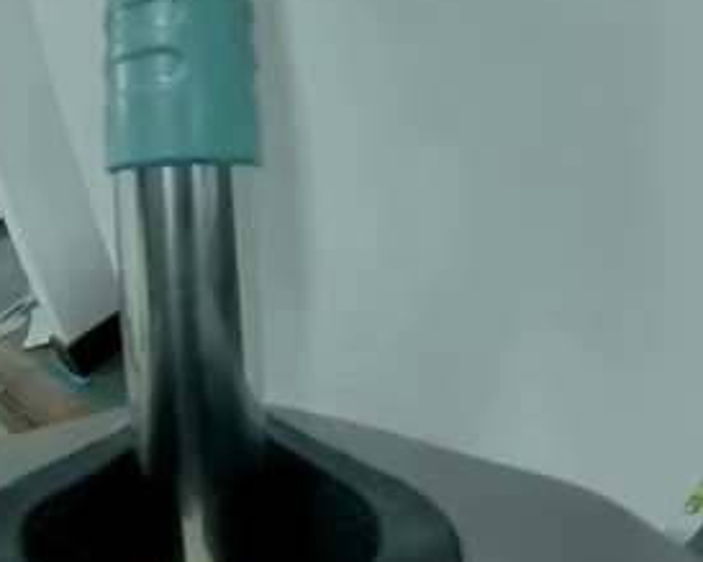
Q1. Is the distance from the camera to the shaft at (186, 345) greater than the distance to pixel (24, 309)? (yes/no)
A1. No

Q2. Could you estimate how far the teal ribbed handgrip at (175, 8) is from the camera, in inches? A rough figure will do. Just the number.
A2. 2

Q3. Of pixel (155, 93) and pixel (109, 375), which lies nearer to the camera?
A3. pixel (155, 93)

Q4. Is pixel (198, 98) more remote from the camera than pixel (55, 206)? (yes/no)
A4. No

Q5. Can you tell how far pixel (3, 311) is from the camera, in inches? A rough figure will do. Just the number.
A5. 45

Q6. Estimate the real-world distance between the teal ribbed handgrip at (175, 8) and pixel (3, 311). [inches] A rough figure will do. Just the number.
A6. 68

Q7. what is distance between pixel (55, 206) and the shaft at (186, 345)
[inches] A rough figure will do. Just the number.
A7. 37

